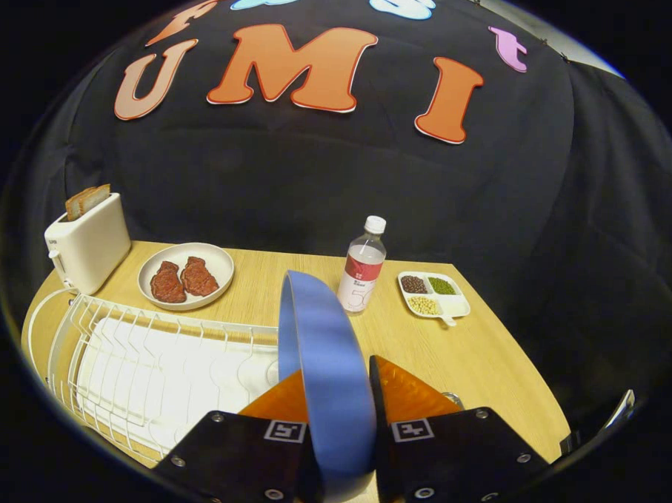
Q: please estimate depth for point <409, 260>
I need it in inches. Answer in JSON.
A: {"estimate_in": 28.0}
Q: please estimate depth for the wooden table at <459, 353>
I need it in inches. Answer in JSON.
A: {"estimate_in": 13.3}
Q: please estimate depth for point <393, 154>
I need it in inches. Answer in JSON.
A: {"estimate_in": 21.1}
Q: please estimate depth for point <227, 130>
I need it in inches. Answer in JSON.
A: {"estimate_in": 18.4}
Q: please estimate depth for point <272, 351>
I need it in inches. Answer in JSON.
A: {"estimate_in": 12.2}
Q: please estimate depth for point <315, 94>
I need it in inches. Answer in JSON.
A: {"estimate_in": 17.3}
